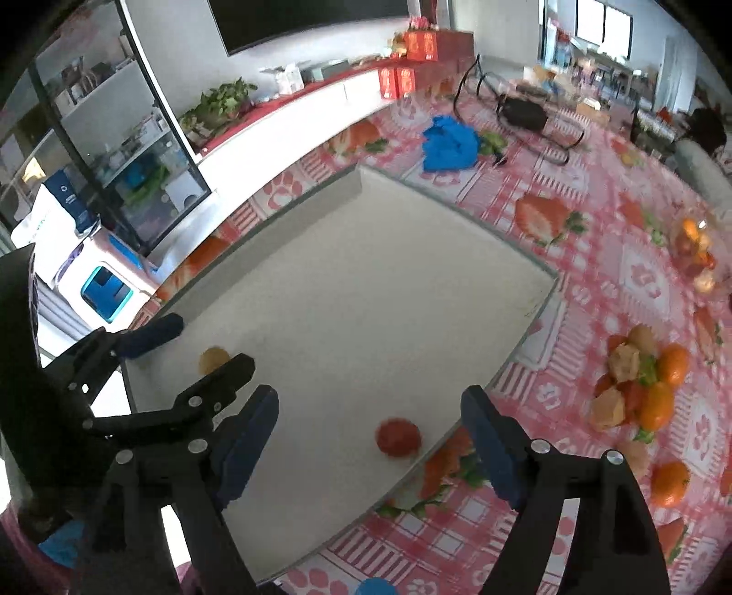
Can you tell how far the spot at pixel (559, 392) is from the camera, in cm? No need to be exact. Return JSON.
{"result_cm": 15}
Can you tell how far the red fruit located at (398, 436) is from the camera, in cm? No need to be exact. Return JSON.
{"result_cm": 14}
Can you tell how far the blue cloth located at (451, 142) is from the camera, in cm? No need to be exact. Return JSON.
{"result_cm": 30}
